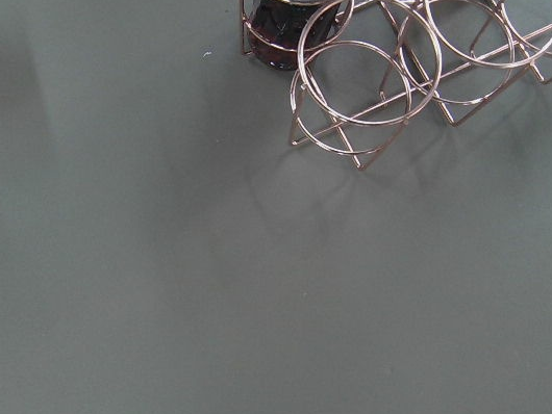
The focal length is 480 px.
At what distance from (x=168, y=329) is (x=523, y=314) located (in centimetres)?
28.5

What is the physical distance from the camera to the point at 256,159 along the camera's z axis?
408mm

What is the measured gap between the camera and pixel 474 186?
16.27 inches

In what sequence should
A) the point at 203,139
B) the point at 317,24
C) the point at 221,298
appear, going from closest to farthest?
the point at 317,24 < the point at 221,298 < the point at 203,139

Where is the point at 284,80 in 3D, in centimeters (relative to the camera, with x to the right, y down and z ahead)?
(0.7, -10.9, 42.3)

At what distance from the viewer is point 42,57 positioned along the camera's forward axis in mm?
415

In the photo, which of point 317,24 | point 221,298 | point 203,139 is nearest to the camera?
point 317,24

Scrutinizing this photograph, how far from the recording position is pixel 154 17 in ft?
1.403

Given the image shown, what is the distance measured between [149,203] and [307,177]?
133 millimetres

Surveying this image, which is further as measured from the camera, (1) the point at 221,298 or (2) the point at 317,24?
(1) the point at 221,298

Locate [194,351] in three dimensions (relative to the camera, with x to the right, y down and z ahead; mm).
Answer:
(-64, 113, 375)

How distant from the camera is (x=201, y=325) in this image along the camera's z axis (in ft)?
1.245

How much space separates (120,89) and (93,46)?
0.155ft

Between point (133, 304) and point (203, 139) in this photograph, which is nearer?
point (133, 304)

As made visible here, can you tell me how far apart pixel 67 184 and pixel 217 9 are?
20.0 centimetres

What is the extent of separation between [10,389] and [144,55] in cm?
29.3

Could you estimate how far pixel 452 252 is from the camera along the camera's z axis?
15.81 inches

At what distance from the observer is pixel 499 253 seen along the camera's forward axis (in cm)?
40.3

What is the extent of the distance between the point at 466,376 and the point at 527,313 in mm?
72

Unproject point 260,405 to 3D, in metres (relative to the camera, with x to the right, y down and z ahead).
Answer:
(-0.012, 0.154, 0.370)

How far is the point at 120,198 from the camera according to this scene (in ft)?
1.298

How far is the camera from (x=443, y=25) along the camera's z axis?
440mm
